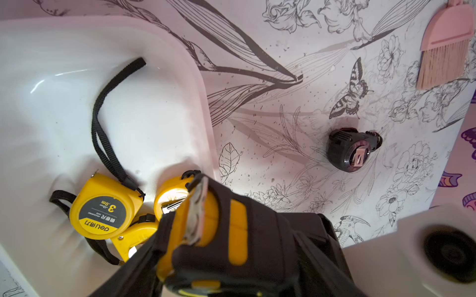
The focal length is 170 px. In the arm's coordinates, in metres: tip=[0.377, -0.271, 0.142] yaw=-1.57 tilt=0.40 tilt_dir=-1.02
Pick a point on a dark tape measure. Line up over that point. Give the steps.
Dark tape measure: pixel (351, 146)
Spot straight below the gripper: (198, 162)
Gap right in the image ≈ 0.215 m
Gap up in the image ≈ 0.009 m
Image right, in the arm's axes = (cos(yaw), sin(yaw)) = (cos(-1.57), sin(-1.57)) = (0.001, -1.000)
Image up, in the arm's axes = (-sin(yaw), cos(yaw)) = (1.000, 0.001)
Move = gap right · image right + gap up · image up = 0.215 · (0.001, -1.000) + 0.009 · (1.000, 0.001) = (0.009, -0.215) m
Target = tip + move = (0.377, -0.271) + (0.009, -0.215) = (0.386, -0.486) m
Distance to move = √(0.009² + (-0.215)²) = 0.215 m
Lined up before moving (within 0.02 m)? 0.215 ≥ 0.02, so no
